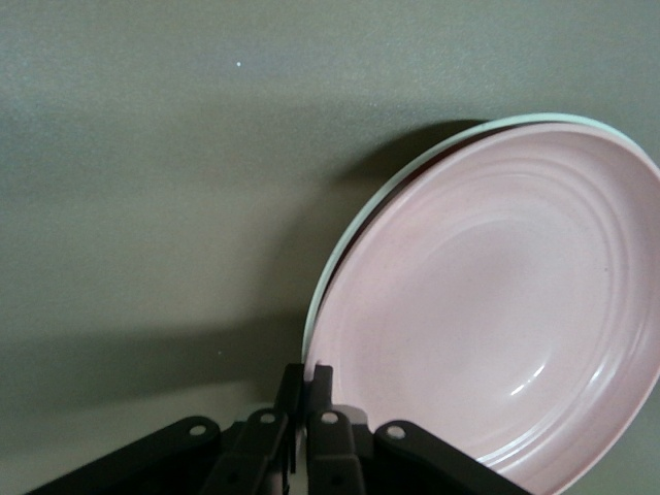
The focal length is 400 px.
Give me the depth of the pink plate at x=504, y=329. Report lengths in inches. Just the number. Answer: 7.8
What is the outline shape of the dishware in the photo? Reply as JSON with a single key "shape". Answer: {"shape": "round"}
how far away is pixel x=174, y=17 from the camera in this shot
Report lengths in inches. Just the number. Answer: 5.3
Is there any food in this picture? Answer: No, there isn't any.
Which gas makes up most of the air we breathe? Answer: Nitrogen
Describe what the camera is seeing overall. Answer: A pink plate rests on top of a pale greenish one, on a plain grey-green surface. A black gripper reaches in from the bottom, with its tips at the edge of the plates. Soft shadows fall across the surface to the left.
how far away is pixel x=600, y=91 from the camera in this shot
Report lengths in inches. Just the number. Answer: 7.3
